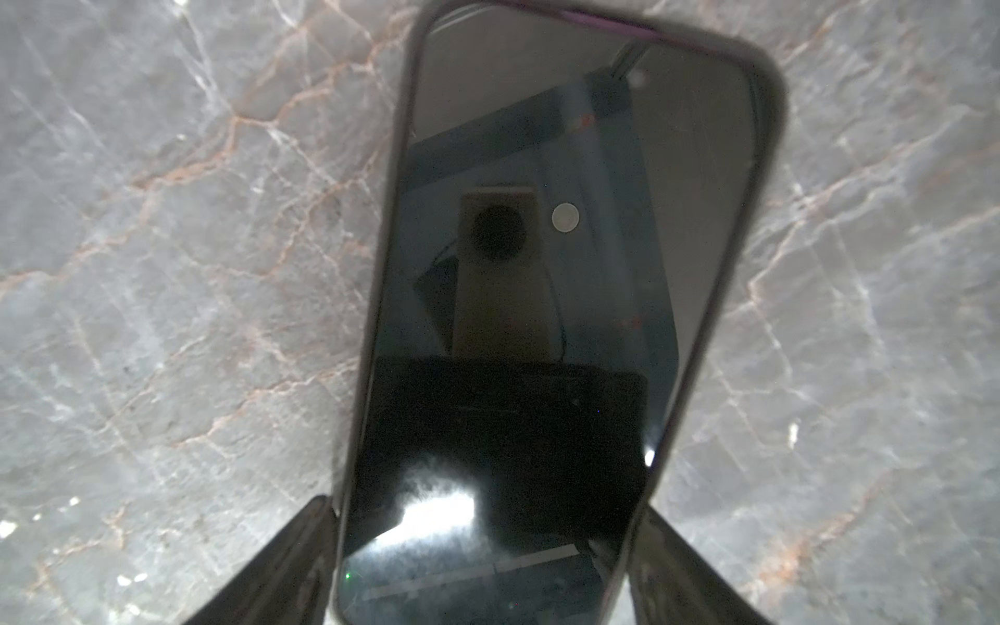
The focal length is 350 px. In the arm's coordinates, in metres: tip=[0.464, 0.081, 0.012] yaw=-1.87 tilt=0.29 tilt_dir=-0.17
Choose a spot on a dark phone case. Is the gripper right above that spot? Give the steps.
Dark phone case: at (772, 108)
Going straight down, the gripper lands at: (484, 512)
Offset right in the image: about 0.062 m
Offset up in the image: about 0.094 m
Image right, in the arm's axes = (cos(yaw), sin(yaw)) = (cos(-1.87), sin(-1.87)) = (-0.295, -0.956)
Image up, in the arm's axes = (-sin(yaw), cos(yaw)) = (0.956, -0.295)
Move = offset right * image right + offset up * image up = 0.062 * (-0.295, -0.956) + 0.094 * (0.956, -0.295) = (0.072, -0.087) m
Goal = tip + move = (0.464, 0.081) + (0.072, -0.087) = (0.536, -0.006) m
Length of the move = sqrt(0.072^2 + (-0.087)^2) = 0.113 m
Lined up (within 0.02 m)? 0.113 >= 0.02, so no
